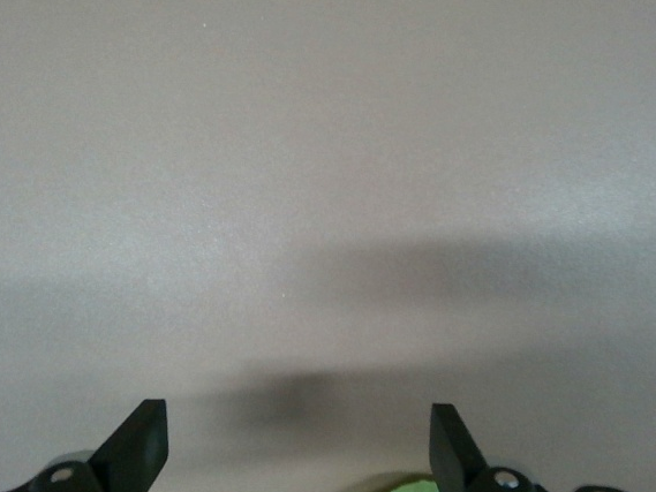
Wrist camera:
- the spot at [40, 468] observed depth (inches): 8.6
- the spot at [57, 421] observed depth (inches): 8.7
- the spot at [352, 138] depth (from camera) (inches): 8.7
- Euclidean distance the spot at [123, 205] to the spot at [543, 152] (inches): 8.2
- the spot at [543, 152] camera distance (inches): 8.6
- the spot at [123, 205] range from camera (inches): 8.8
- range to the spot at [183, 168] (inches): 8.8
